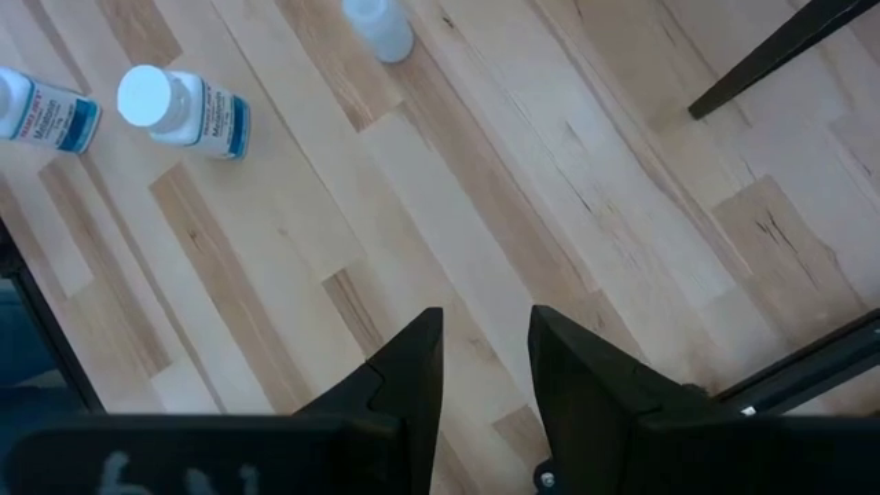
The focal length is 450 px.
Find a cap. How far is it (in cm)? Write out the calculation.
Pixel: (145, 94)
Opposite edges: (147, 65), (147, 127)
Apparent span = 127 - 65 = 62 px
Actual span: about 3.9 cm
Distance from the camera = focal length * actual span / apparent span = 450 * 3.9 / 62 = 28.3 cm
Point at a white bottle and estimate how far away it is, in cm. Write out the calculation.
Pixel: (194, 116)
Opposite edges: (175, 145), (195, 75)
Apparent span = sqrt((195 - 175)^2 + (145 - 75)^2) = 73 px
Actual span: about 4.9 cm
Distance from the camera = focal length * actual span / apparent span = 450 * 4.9 / 73 = 30.2 cm
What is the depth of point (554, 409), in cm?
8.6
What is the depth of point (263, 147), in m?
0.354
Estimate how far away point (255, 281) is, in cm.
35.6
